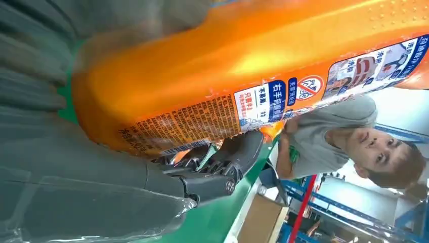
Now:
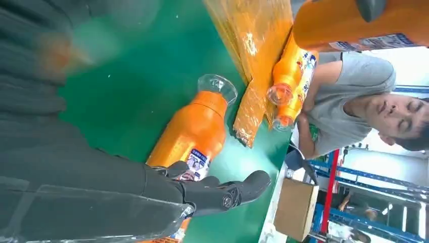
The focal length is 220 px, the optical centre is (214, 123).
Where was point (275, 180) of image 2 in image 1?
[246, 194]
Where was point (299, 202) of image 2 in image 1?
[266, 220]
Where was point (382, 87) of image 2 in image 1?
[363, 123]
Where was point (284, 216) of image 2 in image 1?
[248, 232]
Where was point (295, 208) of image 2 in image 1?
[261, 225]
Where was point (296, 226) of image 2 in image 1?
out of view
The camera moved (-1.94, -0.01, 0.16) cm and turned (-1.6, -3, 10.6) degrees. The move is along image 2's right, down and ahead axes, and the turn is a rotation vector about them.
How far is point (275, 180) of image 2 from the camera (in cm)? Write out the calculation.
Same point in image 1: (246, 194)
Lens distortion: small
Without the rotation = (246, 194) rotated by (1.6, 3, -10.6) degrees = (270, 180)
Shift in x = 270 - 275 = -5 px, too small to triangulate
Depth by eye ≈ 74.6 cm
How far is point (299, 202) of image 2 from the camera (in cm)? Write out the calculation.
Same point in image 1: (266, 220)
Lens distortion: small
Without the rotation = (266, 220) rotated by (1.6, 3, -10.6) degrees = (294, 202)
Shift in x = 294 - 299 = -5 px, too small to triangulate
Depth by eye ≈ 82.3 cm
